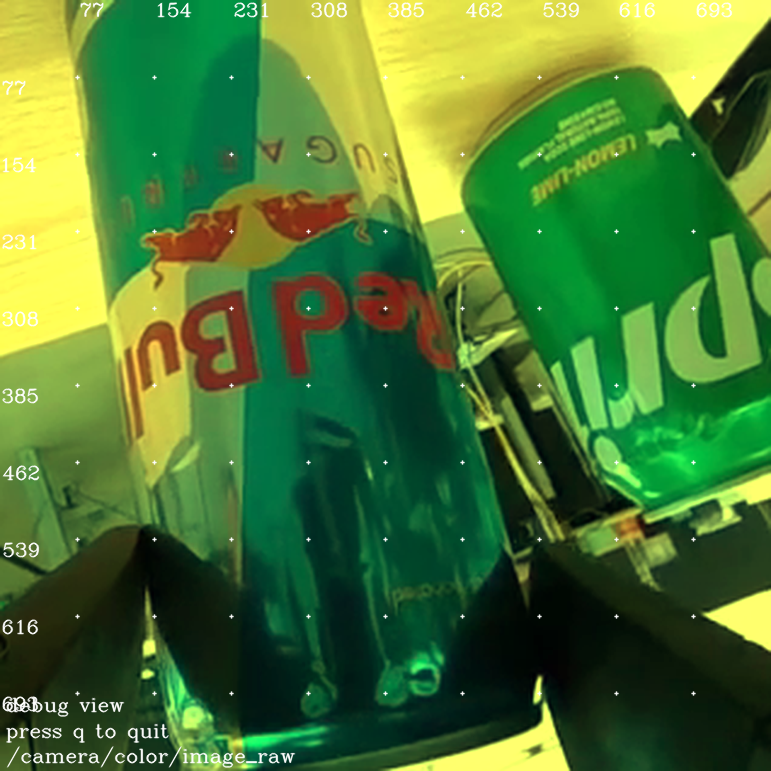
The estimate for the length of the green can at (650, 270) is 11.5 centimetres.
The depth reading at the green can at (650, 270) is 20.1 centimetres.
